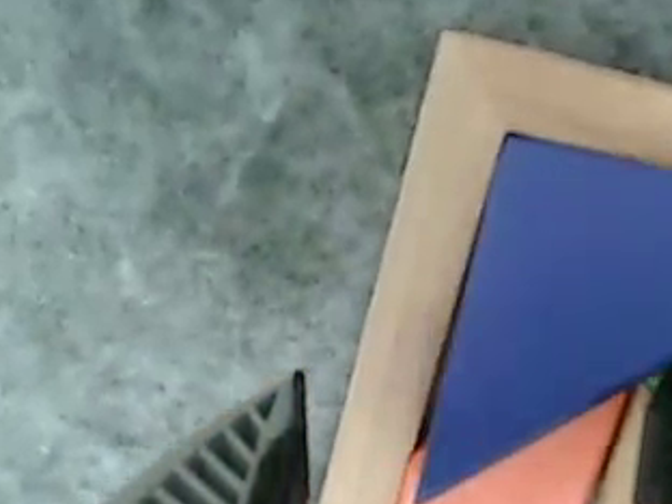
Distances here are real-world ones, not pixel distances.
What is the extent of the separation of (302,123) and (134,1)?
0.03 metres

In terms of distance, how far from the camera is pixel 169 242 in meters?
0.13

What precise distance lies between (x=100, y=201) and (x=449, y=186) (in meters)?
0.05

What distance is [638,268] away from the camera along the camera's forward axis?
0.401 ft

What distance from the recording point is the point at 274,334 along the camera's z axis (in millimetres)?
133

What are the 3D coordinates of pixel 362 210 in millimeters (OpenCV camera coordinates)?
(3, -5, 126)

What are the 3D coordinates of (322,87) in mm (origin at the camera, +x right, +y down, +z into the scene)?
(-2, -20, 122)

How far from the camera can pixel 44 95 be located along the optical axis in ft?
0.42

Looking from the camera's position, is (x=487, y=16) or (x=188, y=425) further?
(x=188, y=425)

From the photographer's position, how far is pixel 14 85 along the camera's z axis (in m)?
0.13

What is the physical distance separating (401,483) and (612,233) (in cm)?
4.6

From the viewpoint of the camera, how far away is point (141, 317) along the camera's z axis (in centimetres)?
13.5

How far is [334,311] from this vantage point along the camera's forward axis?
13.1 centimetres

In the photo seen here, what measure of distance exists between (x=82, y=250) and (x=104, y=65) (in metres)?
0.03

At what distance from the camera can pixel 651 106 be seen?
4.58 inches

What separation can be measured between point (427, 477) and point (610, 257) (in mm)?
40

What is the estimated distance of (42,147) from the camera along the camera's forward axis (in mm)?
129

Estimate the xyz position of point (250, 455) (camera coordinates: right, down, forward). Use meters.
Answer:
(-0.009, 0.023, 0.108)
